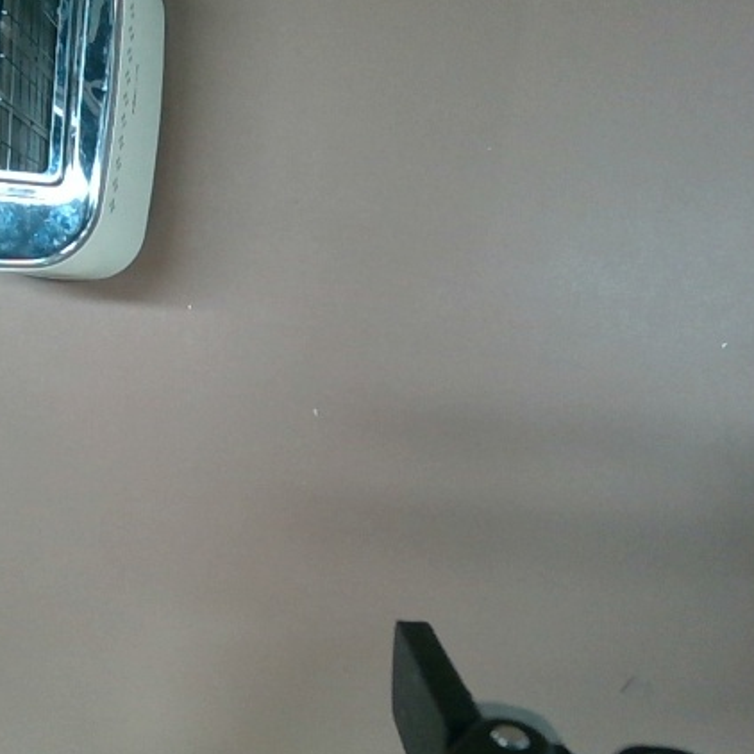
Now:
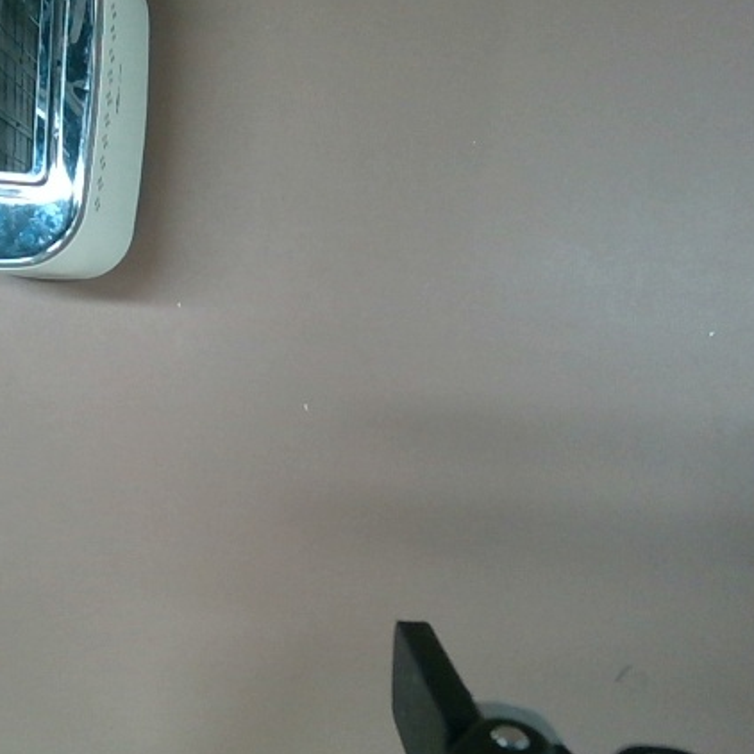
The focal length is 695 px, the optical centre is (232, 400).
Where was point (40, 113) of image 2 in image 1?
[57, 112]
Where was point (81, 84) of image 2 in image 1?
[99, 84]
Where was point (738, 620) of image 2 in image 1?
[745, 633]
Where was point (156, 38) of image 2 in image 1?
[171, 38]
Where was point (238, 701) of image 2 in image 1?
[241, 705]
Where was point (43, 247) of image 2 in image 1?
[58, 248]
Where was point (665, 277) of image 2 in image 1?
[679, 288]
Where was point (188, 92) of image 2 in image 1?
[202, 92]
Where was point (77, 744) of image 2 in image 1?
[79, 746]
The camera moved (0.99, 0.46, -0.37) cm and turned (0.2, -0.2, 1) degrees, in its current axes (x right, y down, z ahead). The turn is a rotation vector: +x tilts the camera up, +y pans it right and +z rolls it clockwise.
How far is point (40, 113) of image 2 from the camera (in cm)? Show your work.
Match in image 1: (57, 112)
Lens distortion: small
Corrected for the turn = (57, 112) rotated by (-0.2, 0.2, -1) degrees = (55, 118)
Disparity in x = 55 - 40 = 15 px
Pixels from centre = 55 - 232 = -177 px
Depth = (focal length * move right - pixels from centre * move ahead) / disparity = (695 * 0.99 - (-177) * (-0.37)) / 15 = (688.05 - 65.49) / 15 = 622.56 / 15 = 41.5 cm
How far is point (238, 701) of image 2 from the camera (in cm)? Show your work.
Match in image 1: (241, 705)
Lens distortion: small
Corrected for the turn = (241, 705) rotated by (-0.2, 0.2, -1) degrees = (249, 708)
Disparity in x = 249 - 238 = 11 px
Pixels from centre = 249 - 232 = 17 px
Depth = (focal length * move right - pixels from centre * move ahead) / disparity = (695 * 0.99 - 17 * (-0.37)) / 11 = (688.05 - (-6.29)) / 11 = 694.34 / 11 = 63.1 cm
